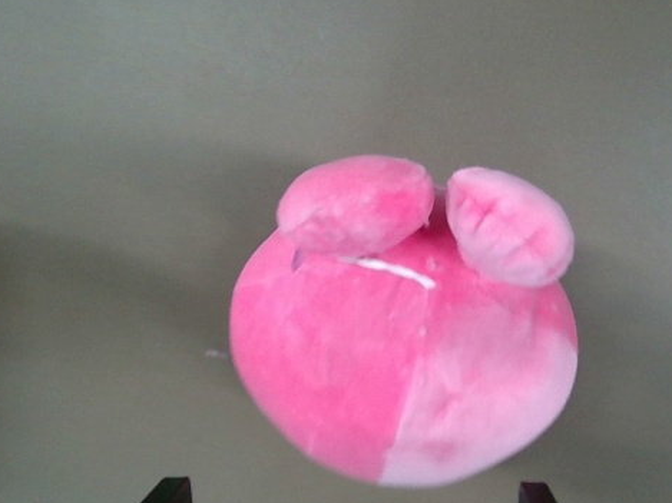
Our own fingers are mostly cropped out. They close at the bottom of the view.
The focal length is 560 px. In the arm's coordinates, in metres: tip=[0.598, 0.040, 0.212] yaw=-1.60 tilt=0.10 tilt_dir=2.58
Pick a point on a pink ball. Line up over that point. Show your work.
Pink ball: at (401, 341)
Where the gripper would land: (380, 394)
Error right in the picture ~ 0.010 m
Error up in the picture ~ 0.024 m
Picture right, in the arm's axes = (cos(yaw), sin(yaw)) = (cos(-1.60), sin(-1.60)) = (-0.029, -1.000)
Picture up, in the arm's axes = (-sin(yaw), cos(yaw)) = (1.000, -0.029)
Move = error right * picture right + error up * picture up = 0.010 * (-0.029, -1.000) + 0.024 * (1.000, -0.029) = (0.024, -0.011) m
Target = tip + move = (0.598, 0.040) + (0.024, -0.011) = (0.622, 0.029) m
Length of the move = sqrt(0.024**2 + (-0.011)**2) = 0.026 m
Already lined up (within 0.02 m)? 0.026 >= 0.02, so no
